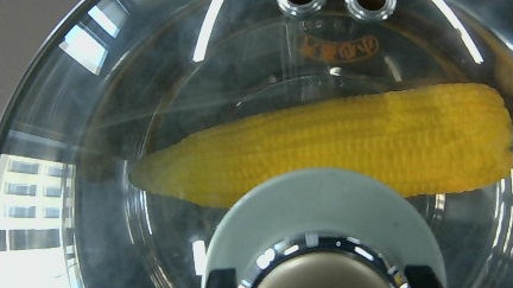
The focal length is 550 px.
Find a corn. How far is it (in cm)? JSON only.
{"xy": [437, 139], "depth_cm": 23.7}
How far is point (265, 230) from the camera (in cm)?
16.1
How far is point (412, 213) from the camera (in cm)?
16.4
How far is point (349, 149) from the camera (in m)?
0.241
